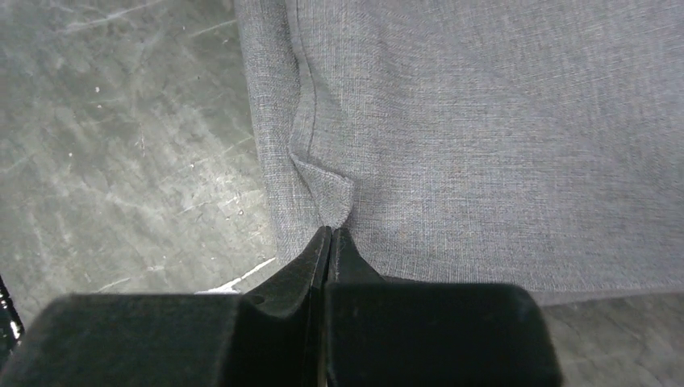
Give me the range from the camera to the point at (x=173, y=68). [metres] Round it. 0.21
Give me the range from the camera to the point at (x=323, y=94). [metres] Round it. 0.17
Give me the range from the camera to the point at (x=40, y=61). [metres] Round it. 0.23
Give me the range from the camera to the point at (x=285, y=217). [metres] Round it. 0.18
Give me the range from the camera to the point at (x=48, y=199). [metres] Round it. 0.22
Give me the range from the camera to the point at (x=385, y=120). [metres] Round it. 0.17
